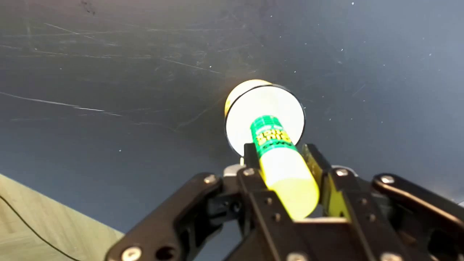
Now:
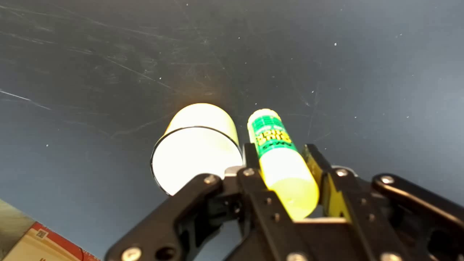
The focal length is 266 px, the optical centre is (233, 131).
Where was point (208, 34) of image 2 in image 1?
[245, 19]
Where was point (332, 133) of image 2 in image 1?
[367, 85]
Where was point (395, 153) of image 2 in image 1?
[428, 92]
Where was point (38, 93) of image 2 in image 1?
[110, 102]
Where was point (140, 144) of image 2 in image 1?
[200, 132]
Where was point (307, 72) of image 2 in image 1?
[334, 33]
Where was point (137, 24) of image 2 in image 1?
[186, 23]
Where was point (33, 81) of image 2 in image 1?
[105, 92]
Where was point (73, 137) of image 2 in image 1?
[142, 138]
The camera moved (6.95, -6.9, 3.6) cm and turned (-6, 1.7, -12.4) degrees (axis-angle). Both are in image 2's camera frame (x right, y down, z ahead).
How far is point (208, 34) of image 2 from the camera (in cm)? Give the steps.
Match in image 1: (245, 19)
Lens distortion: small
With the camera's turn undone = (245, 19) rotated by (6, -1.7, 12.4) degrees = (266, -10)
Shift in x = 266 − 208 = 58 px
Pixels from centre = 266 − 233 = 33 px
Depth = (focal length × move right − pixels from centre × move ahead) / shift = (266 × 6.95 − 33 × 3.6) / 58 = (1848.7 − 118.8) / 58 = 1729.9 / 58 = 29.8 cm
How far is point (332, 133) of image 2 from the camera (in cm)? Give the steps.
Match in image 1: (367, 85)
Lens distortion: small
With the camera's turn undone = (367, 85) rotated by (6, -1.7, 12.4) degrees = (369, 86)
Shift in y = 86 − 133 = -47 px
Pixels from centre = 86 − 131 = -45 px
Depth = (focal length × move down − pixels from centre × move ahead) / shift = (266 × (-6.9) − (-45) × 3.6) / (-47) = (-1835.4 − (-162)) / (-47) = -1673.4 / (-47) = 35.6 cm
